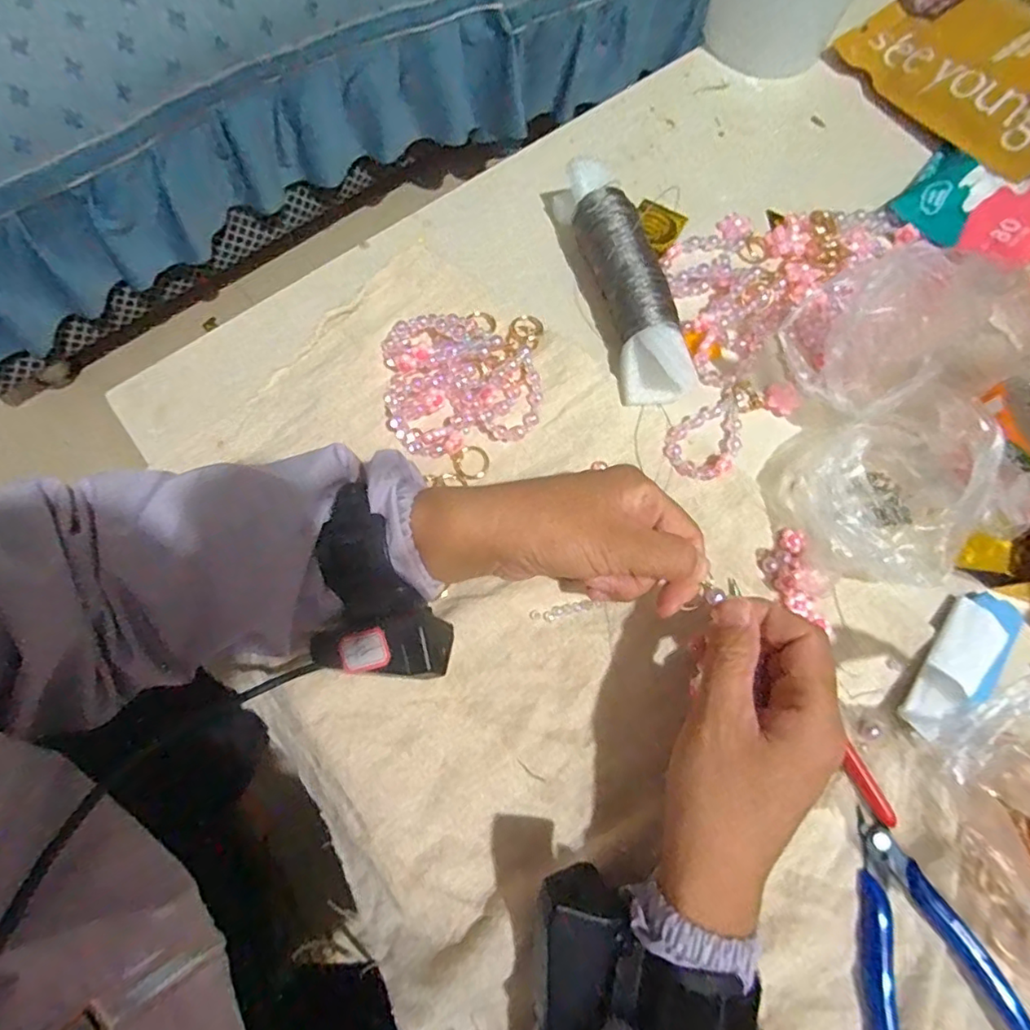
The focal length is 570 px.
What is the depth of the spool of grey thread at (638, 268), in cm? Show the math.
Edges: (590, 158), (665, 403)
True size ≈ 17.7 cm
Size in the image = sqrt((665 - 590)^2 + (403 - 158)^2) = 256 px
Depth = focal length * true size / size in the image = 570 * 17.7 / 256 = 39.4 cm
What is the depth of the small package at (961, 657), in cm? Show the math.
Edges: (997, 594), (927, 740)
True size ≈ 9.4 cm
Size in the image = sqrt((997 - 927)^2 + (740 - 594)^2) = 162 px
Depth = focal length * true size / size in the image = 570 * 9.4 / 162 = 33.1 cm
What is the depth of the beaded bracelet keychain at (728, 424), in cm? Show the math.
Edges: (671, 466), (762, 398)
True size ≈ 7.5 cm
Size in the image = sqrt((762 - 671)^2 + (466 - 398)^2) = 114 px
Depth = focal length * true size / size in the image = 570 * 7.5 / 114 = 37.5 cm
